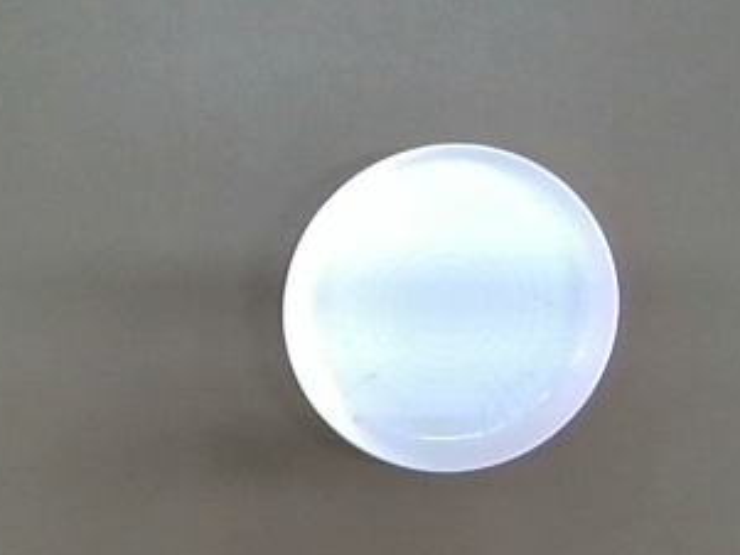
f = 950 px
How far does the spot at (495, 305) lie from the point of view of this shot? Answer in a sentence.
The distance from the camera to the spot at (495, 305) is 0.542 meters.
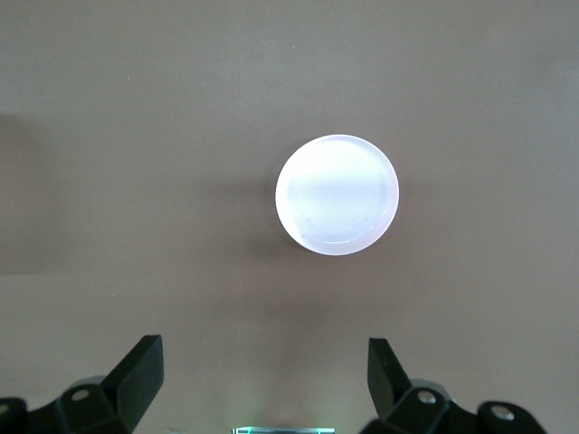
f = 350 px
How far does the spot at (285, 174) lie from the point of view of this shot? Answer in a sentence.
The distance from the camera to the spot at (285, 174) is 0.523 meters.
